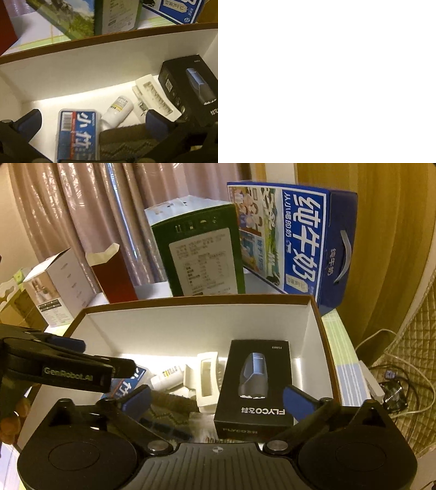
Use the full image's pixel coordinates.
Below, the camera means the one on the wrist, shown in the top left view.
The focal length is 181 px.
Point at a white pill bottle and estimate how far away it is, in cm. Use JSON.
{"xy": [118, 110], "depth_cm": 22.7}
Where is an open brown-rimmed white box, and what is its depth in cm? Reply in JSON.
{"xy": [98, 45], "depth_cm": 19.2}
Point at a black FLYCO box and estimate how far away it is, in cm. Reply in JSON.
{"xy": [195, 93], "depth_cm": 21.1}
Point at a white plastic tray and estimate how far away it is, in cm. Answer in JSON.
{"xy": [156, 98], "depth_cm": 23.3}
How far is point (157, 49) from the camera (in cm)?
22.4
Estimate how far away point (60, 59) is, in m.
0.192
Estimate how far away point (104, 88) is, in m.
0.268
